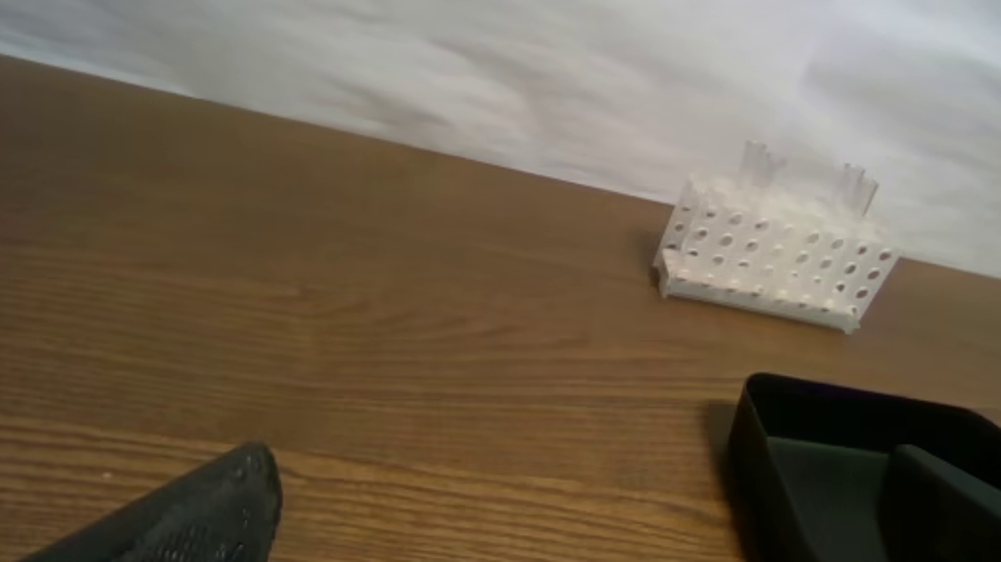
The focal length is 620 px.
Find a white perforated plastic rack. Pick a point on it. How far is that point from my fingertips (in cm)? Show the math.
Where the fingertips would meet: pixel (575, 483), depth: about 9.6 cm
White perforated plastic rack: pixel (774, 251), depth: about 49.5 cm
Ahead = object depth - fingertip depth = 49.5 - 9.6 = 39.9 cm
Right of the fingertips: about 16.1 cm
Down from the fingertips: about -3.9 cm
Total distance = sqrt(ahead^2 + right^2 + down^2) = sqrt(39.9^2 + 16.1^2 + (-3.9)^2) = 43.2 cm
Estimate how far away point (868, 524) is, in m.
0.35
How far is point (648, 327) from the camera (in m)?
0.46
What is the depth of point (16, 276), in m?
0.34
